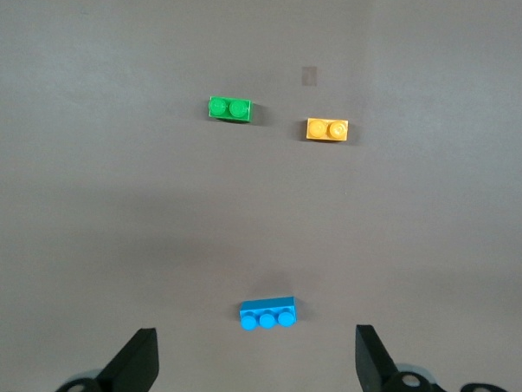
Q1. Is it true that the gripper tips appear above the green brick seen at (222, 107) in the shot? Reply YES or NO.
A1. NO

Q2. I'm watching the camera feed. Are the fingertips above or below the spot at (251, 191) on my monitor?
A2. below

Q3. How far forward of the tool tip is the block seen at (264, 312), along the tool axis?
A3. 39.2 centimetres

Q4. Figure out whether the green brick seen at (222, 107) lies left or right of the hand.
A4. left

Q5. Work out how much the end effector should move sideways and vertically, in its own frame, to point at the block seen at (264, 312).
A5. left 1.6 centimetres, down 15.3 centimetres

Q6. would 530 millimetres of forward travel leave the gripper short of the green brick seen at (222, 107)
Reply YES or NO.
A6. NO

